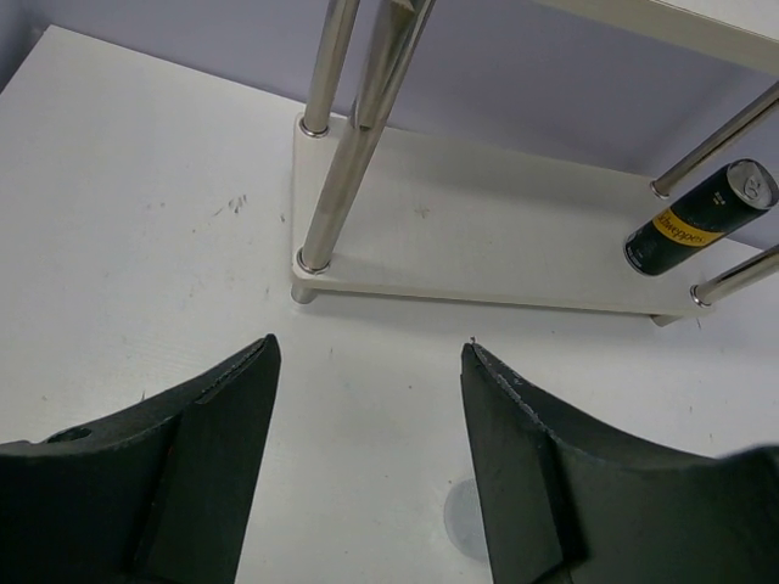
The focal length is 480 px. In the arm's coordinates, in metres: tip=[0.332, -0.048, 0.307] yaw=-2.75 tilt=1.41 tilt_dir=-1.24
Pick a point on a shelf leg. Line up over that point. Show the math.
Shelf leg: pixel (402, 18)
Going straight down, the gripper lands at: (268, 481)
Offset right in the image ≈ 0.007 m
Offset up in the image ≈ 0.165 m
Image right, in the arm's axes = (cos(yaw), sin(yaw)) = (cos(-2.75), sin(-2.75)) = (-0.924, -0.382)
Image up, in the arm's axes = (-sin(yaw), cos(yaw)) = (0.382, -0.924)
Move = offset right * image right + offset up * image up = 0.007 * (-0.924, -0.382) + 0.165 * (0.382, -0.924) = (0.057, -0.155) m
New position = tip + move = (0.332, -0.048) + (0.057, -0.155) = (0.389, -0.203) m
Length of the move = sqrt(0.057^2 + (-0.155)^2) = 0.165 m
Lined up already (within 0.02 m)? 0.165 >= 0.02, so no
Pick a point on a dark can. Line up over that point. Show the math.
Dark can: pixel (739, 194)
Going straight down, the gripper lands at: (268, 481)
Offset right in the image ≈ 0.364 m
Offset up in the image ≈ 0.236 m
Image right, in the arm's axes = (cos(yaw), sin(yaw)) = (cos(-2.75), sin(-2.75)) = (-0.924, -0.382)
Image up, in the arm's axes = (-sin(yaw), cos(yaw)) = (0.382, -0.924)
Move = offset right * image right + offset up * image up = 0.364 * (-0.924, -0.382) + 0.236 * (0.382, -0.924) = (-0.246, -0.357) m
New position = tip + move = (0.332, -0.048) + (-0.246, -0.357) = (0.086, -0.405) m
Length of the move = sqrt((-0.246)^2 + (-0.357)^2) = 0.434 m
Lined up already (within 0.02 m)? 0.434 >= 0.02, so no
